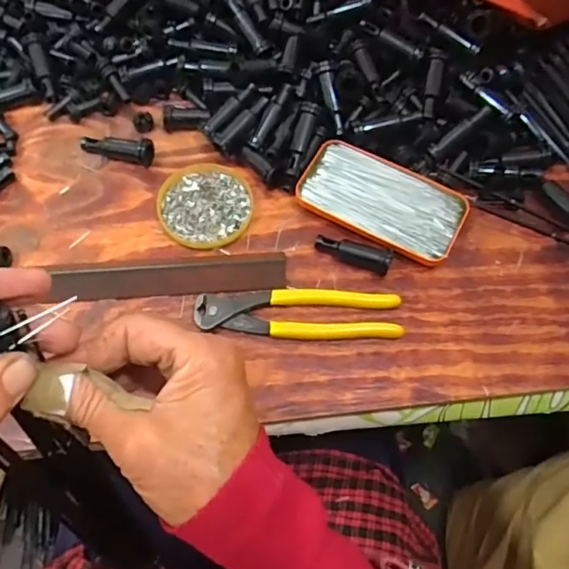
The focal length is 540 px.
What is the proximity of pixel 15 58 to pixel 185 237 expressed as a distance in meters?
0.27

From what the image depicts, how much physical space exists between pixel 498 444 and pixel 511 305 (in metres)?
0.73

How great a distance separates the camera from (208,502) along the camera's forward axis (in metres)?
0.22

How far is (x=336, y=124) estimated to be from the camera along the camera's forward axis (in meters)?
0.50

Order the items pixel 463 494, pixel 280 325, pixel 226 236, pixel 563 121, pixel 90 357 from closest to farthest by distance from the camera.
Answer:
pixel 90 357, pixel 280 325, pixel 226 236, pixel 563 121, pixel 463 494

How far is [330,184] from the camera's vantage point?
1.618 feet

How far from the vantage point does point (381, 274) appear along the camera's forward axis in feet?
1.54

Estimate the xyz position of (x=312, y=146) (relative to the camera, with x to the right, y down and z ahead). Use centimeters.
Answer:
(2.6, -12.6, 49.9)

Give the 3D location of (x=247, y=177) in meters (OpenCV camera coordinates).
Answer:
(-0.034, -0.101, 0.509)

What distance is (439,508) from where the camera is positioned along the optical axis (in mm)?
1125

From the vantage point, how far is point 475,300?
0.47 metres

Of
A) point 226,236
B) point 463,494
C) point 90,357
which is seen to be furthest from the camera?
point 463,494

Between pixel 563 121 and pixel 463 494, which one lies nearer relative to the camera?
pixel 563 121

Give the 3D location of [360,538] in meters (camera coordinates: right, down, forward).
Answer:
(0.070, 0.236, 0.505)

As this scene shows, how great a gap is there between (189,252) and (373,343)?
0.18m

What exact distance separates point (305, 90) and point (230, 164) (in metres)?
0.10

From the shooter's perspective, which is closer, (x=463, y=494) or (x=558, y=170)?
(x=558, y=170)

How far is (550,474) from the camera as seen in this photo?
0.73 metres

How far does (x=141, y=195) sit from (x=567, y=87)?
0.44m

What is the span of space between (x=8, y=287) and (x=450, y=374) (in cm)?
33.1

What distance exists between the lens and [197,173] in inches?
19.88

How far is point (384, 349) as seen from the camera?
1.450 feet

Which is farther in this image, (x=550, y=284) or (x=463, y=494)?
(x=463, y=494)
